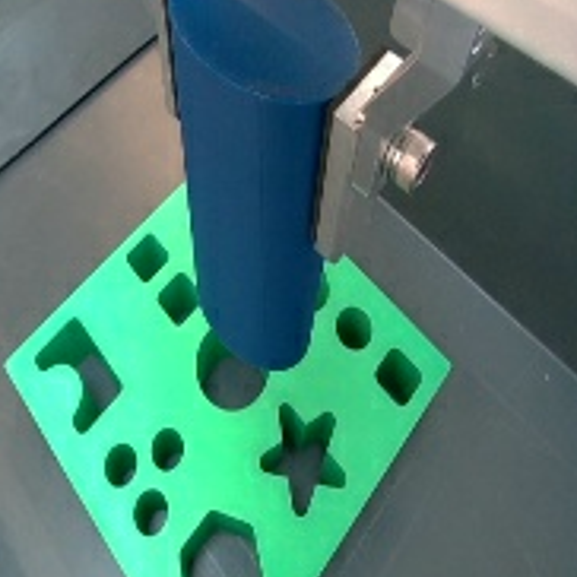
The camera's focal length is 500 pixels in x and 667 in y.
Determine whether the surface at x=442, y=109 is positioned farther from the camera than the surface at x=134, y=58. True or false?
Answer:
false
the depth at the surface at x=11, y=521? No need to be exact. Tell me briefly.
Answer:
Somewhere near 35 cm.
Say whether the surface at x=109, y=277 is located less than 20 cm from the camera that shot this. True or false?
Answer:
false
